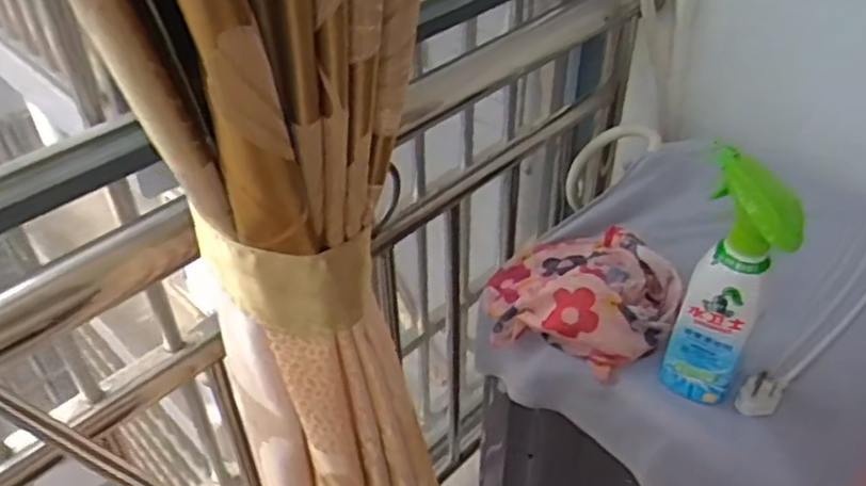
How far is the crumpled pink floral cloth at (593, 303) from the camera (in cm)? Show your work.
Opposite edges: (481, 303), (680, 303)
Actual size ~ 20.6 cm
Size in pixels = 680 - 481 = 199 px
Focal length ~ 730 px
Depth = focal length * actual size / size in pixels = 730 * 20.6 / 199 = 75.6 cm
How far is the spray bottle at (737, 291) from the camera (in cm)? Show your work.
Opposite edges: (765, 165), (702, 403)
Actual size ~ 20.9 cm
Size in pixels = sqrt((765 - 702)**2 + (403 - 165)**2) = 246 px
Depth = focal length * actual size / size in pixels = 730 * 20.9 / 246 = 62.0 cm
